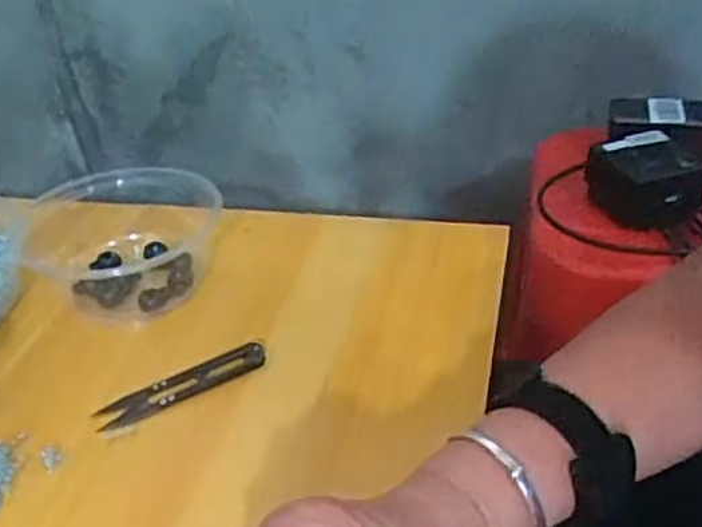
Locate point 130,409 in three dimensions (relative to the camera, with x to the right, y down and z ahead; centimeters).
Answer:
(-12.8, 8.5, 48.1)

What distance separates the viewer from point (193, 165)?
1.12 meters

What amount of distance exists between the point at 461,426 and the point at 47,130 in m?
0.73

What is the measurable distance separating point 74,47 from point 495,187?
0.55 metres

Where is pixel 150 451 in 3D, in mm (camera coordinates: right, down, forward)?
(-111, 104, 455)

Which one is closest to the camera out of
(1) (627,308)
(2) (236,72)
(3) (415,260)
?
(1) (627,308)

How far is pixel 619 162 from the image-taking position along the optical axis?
0.73 metres

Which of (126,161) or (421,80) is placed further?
(126,161)

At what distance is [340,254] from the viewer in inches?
24.77

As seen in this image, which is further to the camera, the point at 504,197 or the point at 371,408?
the point at 504,197

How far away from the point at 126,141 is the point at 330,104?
31.3cm

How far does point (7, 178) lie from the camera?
97.4 cm

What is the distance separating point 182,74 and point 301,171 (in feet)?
0.62

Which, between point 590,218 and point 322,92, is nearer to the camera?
point 590,218

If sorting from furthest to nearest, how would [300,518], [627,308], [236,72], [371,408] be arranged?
1. [236,72]
2. [371,408]
3. [627,308]
4. [300,518]

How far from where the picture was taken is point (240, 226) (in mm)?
648

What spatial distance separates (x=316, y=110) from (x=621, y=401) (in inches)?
26.36

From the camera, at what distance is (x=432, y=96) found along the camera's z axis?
0.91 m

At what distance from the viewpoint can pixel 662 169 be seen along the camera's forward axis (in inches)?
28.69

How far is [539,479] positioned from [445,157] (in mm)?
717

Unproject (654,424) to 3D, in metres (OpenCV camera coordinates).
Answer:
(0.134, 0.071, 0.358)

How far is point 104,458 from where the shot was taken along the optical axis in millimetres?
456

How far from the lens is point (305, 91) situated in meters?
0.94
